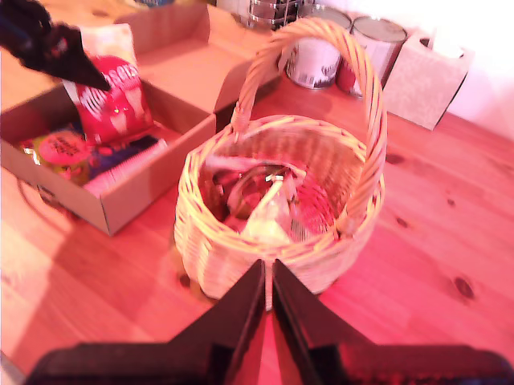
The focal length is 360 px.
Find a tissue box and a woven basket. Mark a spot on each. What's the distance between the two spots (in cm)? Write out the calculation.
Tissue box: pixel (426, 79), depth ≈ 61.7 cm
Woven basket: pixel (345, 166), depth ≈ 43.5 cm
Offset in the image plane ≈ 23.8 cm
Depth offset = 61.7 - 43.5 = 18.2 cm
Total distance = √(offset in the image plane² + depth offset²) = √(23.8² + 18.2²) = 30.0 cm
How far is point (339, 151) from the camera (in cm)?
42.9
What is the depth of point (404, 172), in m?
0.577
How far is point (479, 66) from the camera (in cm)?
64.9
